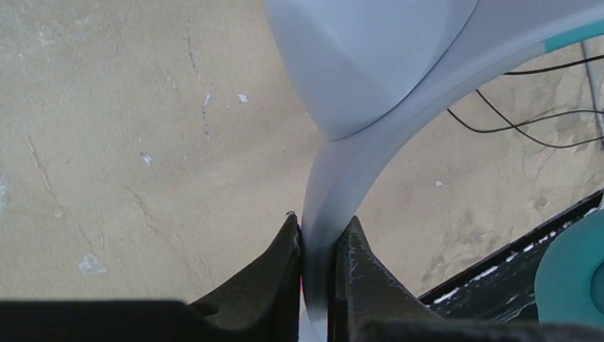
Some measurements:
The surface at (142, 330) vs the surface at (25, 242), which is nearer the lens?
The surface at (142, 330)

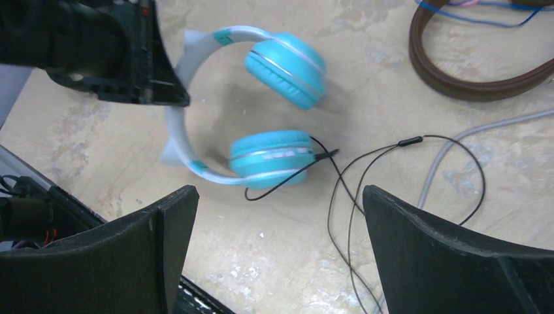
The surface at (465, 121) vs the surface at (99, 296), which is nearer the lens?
The surface at (99, 296)

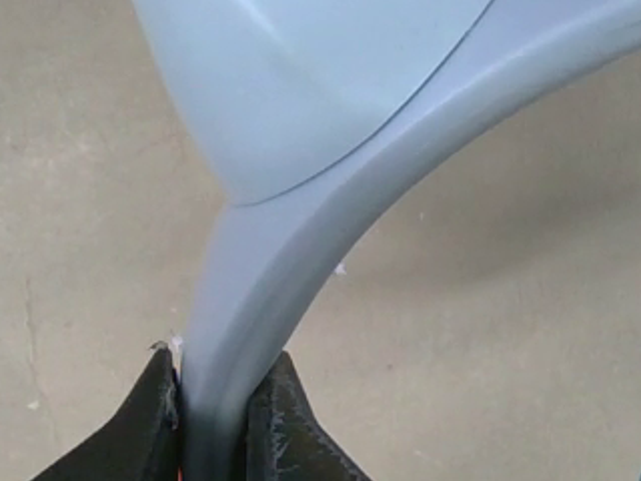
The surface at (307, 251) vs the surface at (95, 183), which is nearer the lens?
The surface at (307, 251)

